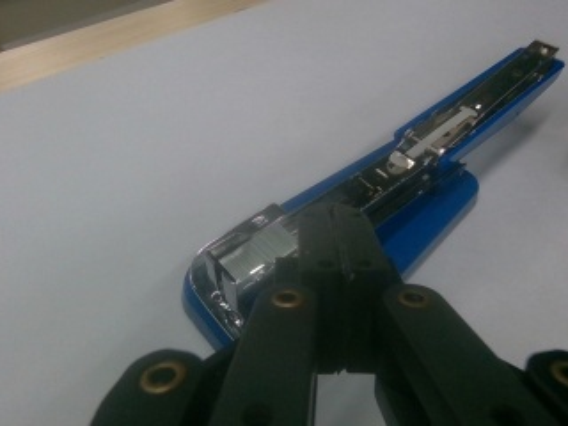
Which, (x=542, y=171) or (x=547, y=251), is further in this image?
(x=542, y=171)

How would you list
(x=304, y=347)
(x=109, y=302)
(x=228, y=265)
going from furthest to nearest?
1. (x=109, y=302)
2. (x=228, y=265)
3. (x=304, y=347)

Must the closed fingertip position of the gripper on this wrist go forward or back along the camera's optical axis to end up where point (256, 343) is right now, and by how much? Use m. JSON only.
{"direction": "back", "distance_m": 0.051}

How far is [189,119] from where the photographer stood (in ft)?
0.711

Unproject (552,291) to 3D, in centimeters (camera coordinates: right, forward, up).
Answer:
(10.7, 15.0, -3.1)

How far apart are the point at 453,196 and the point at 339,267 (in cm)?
10.9

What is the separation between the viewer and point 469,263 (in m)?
0.157

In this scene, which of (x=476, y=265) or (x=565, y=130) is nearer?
(x=476, y=265)

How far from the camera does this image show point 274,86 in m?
0.240

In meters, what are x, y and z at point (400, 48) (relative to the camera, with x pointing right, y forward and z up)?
(0.084, 0.275, 0.118)

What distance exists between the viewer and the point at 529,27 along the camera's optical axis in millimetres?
302

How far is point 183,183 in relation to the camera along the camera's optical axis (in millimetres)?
185

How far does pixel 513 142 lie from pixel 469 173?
5.6cm

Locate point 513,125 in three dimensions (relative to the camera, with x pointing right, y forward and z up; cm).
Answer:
(13.3, 21.9, 5.1)

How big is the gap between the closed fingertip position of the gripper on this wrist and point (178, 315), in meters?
0.065

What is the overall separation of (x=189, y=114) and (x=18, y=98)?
10.2 cm

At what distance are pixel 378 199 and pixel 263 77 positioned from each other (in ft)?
0.466

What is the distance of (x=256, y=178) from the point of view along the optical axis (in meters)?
0.188

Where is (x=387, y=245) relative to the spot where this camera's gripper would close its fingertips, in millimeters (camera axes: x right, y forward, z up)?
(29, 36, -5)

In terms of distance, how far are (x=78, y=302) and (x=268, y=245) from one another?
0.291 ft

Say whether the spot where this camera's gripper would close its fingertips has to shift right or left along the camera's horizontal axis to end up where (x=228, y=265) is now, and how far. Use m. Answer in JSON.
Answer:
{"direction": "left", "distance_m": 0.026}

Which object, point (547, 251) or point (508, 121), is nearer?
point (547, 251)

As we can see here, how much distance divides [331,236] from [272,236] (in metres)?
0.018

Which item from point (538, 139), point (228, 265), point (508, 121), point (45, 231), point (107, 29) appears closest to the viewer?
point (228, 265)

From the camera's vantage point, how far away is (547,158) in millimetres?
201

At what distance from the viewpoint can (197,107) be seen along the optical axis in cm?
22.4

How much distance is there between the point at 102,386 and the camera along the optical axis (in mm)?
125
